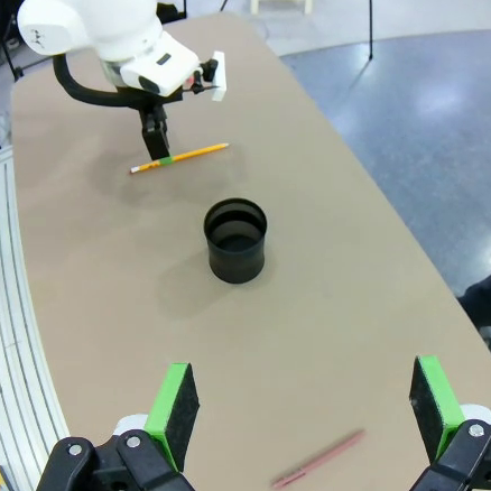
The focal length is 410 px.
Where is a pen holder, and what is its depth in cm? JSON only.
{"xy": [235, 224], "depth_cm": 57.1}
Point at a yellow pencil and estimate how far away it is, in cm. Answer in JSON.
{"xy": [221, 146], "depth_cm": 69.7}
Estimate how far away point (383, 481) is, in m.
0.47
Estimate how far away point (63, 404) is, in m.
0.47
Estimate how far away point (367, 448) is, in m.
0.49
